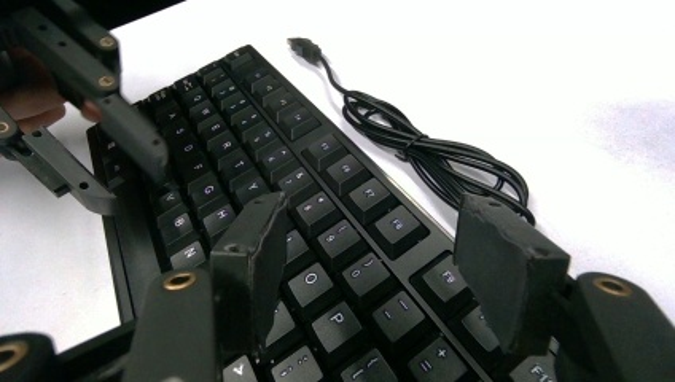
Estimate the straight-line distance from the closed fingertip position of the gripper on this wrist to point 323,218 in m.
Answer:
0.037

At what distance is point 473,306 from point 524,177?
0.083 meters

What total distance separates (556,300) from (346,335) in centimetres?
7.0

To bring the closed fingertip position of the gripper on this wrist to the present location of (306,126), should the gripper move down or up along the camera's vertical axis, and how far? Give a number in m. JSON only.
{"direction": "up", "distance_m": 0.041}

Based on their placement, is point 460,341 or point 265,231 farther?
point 460,341

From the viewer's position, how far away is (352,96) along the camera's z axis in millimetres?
213

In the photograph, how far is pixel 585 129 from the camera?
17.9 centimetres

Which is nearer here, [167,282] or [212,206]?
[167,282]

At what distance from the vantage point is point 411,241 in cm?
13.5

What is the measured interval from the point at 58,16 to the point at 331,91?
0.483 ft

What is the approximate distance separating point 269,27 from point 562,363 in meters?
0.318

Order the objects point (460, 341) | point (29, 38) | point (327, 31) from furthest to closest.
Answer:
point (327, 31), point (29, 38), point (460, 341)

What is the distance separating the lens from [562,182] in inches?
6.37

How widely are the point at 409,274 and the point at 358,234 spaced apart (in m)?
0.025

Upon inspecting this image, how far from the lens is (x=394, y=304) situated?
11.8 cm

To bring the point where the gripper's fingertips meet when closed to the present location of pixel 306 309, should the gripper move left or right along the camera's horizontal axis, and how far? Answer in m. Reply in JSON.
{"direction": "left", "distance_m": 0.020}

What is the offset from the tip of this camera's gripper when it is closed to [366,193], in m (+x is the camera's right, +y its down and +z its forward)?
(0.004, -0.006, 0.036)

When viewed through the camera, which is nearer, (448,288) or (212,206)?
(448,288)

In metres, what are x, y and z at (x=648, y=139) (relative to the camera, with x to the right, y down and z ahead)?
(0.153, -0.025, 0.169)

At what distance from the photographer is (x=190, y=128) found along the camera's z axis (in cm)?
20.9

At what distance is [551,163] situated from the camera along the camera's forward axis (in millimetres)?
170

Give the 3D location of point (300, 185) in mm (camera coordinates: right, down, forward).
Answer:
(-17, -3, 160)

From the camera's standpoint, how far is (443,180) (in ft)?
0.535

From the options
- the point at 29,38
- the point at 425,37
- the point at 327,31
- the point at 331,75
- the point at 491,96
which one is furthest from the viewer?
the point at 327,31

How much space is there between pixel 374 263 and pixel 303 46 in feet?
0.630

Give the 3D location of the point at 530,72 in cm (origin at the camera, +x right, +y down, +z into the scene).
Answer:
(12.0, -7.3, 21.2)

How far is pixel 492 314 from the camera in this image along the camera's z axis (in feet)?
0.252
